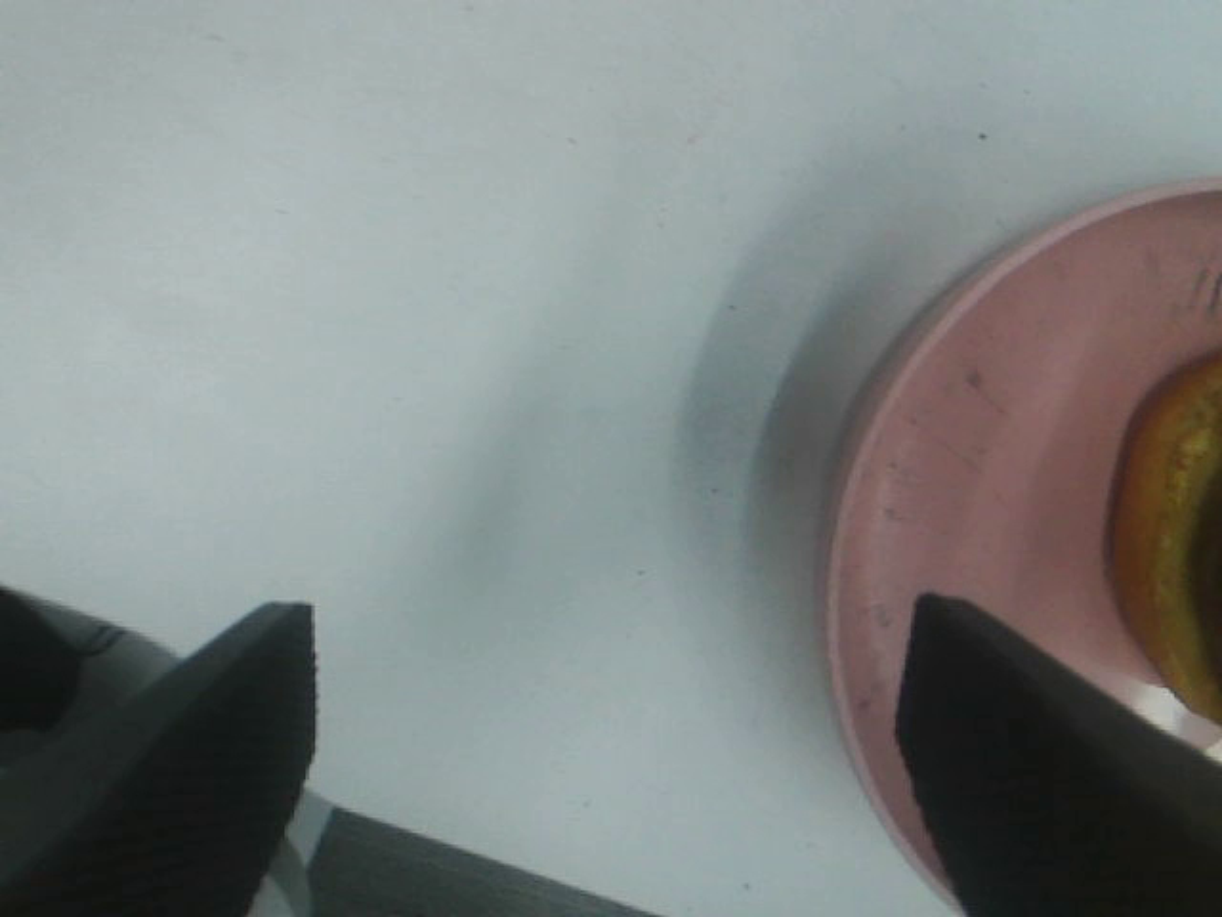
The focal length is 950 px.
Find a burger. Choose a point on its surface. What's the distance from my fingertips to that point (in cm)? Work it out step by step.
Where the fingertips would meet: pixel (612, 669), depth ≈ 12.0 cm
Burger: pixel (1173, 554), depth ≈ 24.1 cm
Ahead = object depth − fingertip depth = 24.1 − 12.0 = 12.1 cm
Right of the fingertips ≈ 14.1 cm
Down from the fingertips ≈ 0.2 cm
Total distance = √(ahead² + right² + down²) = √(12.1² + 14.1² + 0.2²) = 18.6 cm
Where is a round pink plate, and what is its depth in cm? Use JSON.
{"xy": [955, 554], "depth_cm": 26.1}
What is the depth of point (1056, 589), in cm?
26.7
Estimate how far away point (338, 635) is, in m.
0.24
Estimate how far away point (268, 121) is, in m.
0.22
